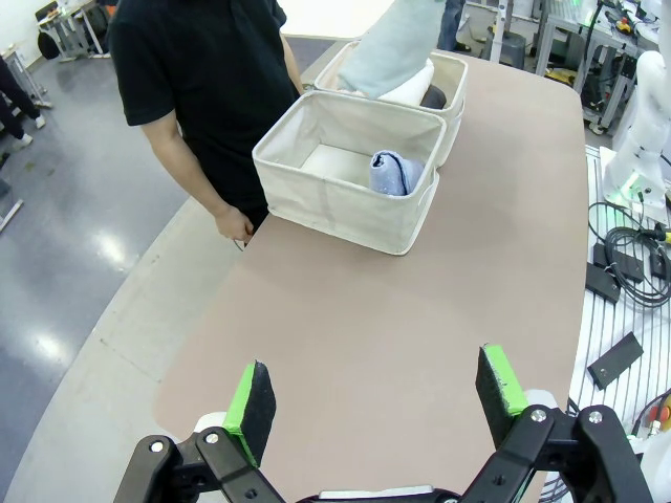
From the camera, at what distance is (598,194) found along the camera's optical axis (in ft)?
2.844

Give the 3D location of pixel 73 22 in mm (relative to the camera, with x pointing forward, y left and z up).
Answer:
(3113, 3087, 2762)

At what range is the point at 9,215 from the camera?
2.082 m

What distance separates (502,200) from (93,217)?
2.221 m

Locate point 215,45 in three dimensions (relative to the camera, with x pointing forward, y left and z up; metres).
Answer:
(0.618, 0.224, 0.395)

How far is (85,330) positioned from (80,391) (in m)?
0.316

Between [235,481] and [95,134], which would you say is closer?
[235,481]

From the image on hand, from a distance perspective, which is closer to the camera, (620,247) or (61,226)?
(620,247)

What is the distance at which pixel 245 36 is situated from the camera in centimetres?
65.0

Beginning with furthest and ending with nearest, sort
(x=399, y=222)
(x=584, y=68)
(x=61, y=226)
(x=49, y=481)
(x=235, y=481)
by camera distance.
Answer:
(x=61, y=226) → (x=584, y=68) → (x=49, y=481) → (x=399, y=222) → (x=235, y=481)

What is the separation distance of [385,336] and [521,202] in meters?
0.384

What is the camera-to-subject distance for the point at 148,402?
1370mm

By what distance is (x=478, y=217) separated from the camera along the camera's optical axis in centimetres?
66.4

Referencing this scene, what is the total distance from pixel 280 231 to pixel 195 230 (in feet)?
4.289

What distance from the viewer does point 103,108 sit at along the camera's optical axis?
2708mm

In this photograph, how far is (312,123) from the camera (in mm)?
741

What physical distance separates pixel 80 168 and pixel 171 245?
1.277 m

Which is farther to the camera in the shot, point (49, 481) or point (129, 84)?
point (49, 481)

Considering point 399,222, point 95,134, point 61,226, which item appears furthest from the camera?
point 95,134

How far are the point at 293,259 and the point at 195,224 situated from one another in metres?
1.376

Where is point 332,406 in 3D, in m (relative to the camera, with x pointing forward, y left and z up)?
(0.509, 0.002, -0.213)

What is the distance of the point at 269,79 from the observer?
752 millimetres

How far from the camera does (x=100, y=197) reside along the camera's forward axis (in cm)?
207.9
